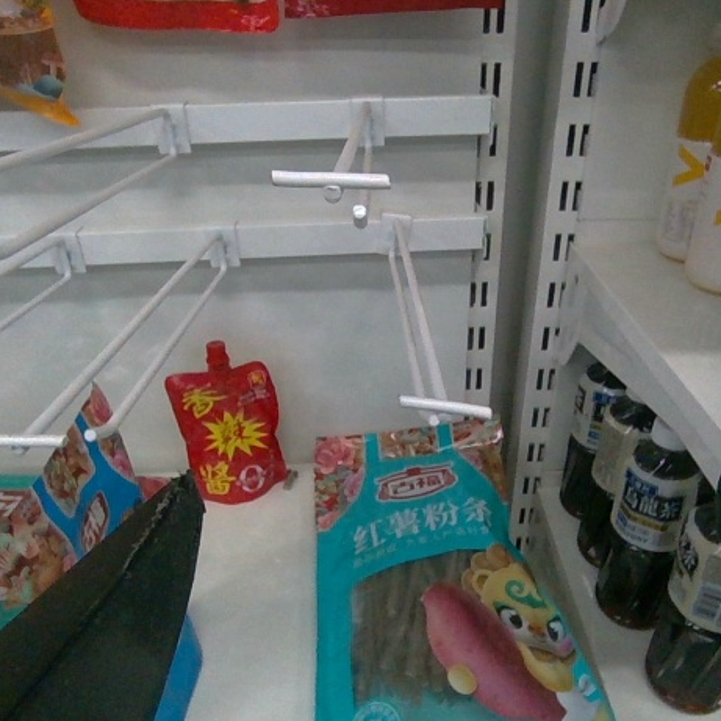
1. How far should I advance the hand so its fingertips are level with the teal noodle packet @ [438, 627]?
215 millimeters.
